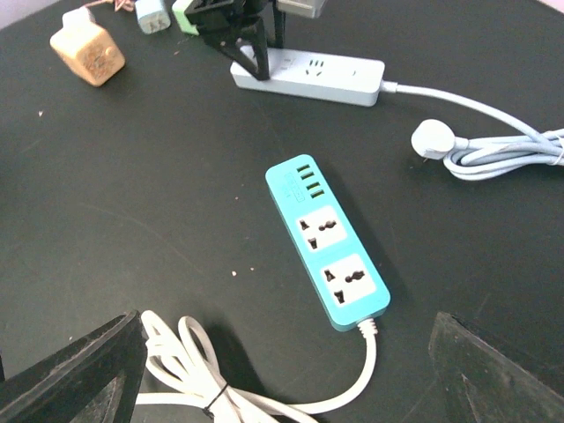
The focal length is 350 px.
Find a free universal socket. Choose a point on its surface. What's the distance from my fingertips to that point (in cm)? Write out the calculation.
Where the fingertips would meet: at (288, 332), depth ≈ 9.6 cm
Free universal socket: at (302, 74), depth ≈ 38.5 cm
Forward = object depth - fingertip depth = 38.5 - 9.6 = 28.9 cm
Right of the fingertips ≈ 2.4 cm
Down from the fingertips ≈ -18.8 cm
Straight-line distance = √(forward² + right² + down²) = √(28.9² + 2.4² + (-18.8)²) = 34.6 cm
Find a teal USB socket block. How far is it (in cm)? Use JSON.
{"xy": [353, 293], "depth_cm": 26.9}
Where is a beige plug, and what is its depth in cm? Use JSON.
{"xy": [85, 46], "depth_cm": 42.5}
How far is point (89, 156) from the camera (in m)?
0.414
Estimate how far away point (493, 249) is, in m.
0.297
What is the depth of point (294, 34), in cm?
45.6
